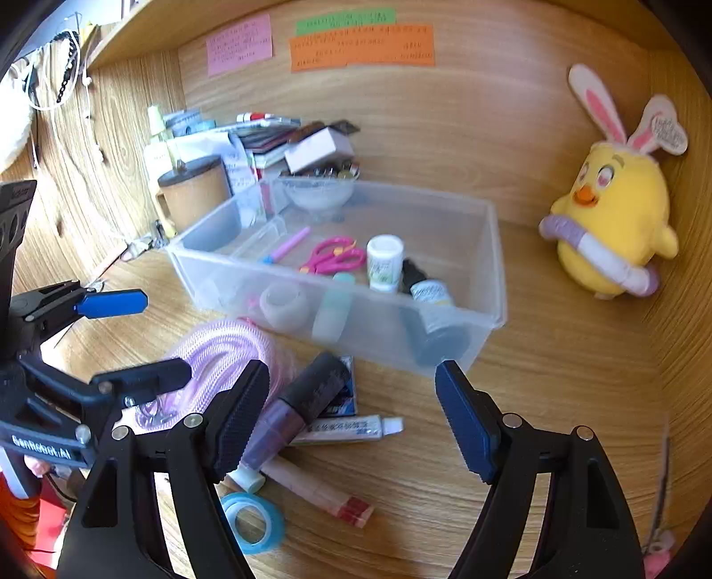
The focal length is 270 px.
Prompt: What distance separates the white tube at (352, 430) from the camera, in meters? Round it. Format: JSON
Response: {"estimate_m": 0.15}

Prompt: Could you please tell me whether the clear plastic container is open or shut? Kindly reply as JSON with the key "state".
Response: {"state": "open"}

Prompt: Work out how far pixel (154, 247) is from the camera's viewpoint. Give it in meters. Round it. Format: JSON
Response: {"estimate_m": 0.36}

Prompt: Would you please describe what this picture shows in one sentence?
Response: Black gripper fingers reach over a wooden surface holding a clear bin of small items, a coil of lilac cord, some tubes and tape, and a yellow plush toy with bunny ears.

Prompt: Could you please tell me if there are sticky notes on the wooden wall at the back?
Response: Yes, there are.

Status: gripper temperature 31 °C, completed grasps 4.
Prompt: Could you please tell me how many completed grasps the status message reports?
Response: The status message reports 4 completed grasps.

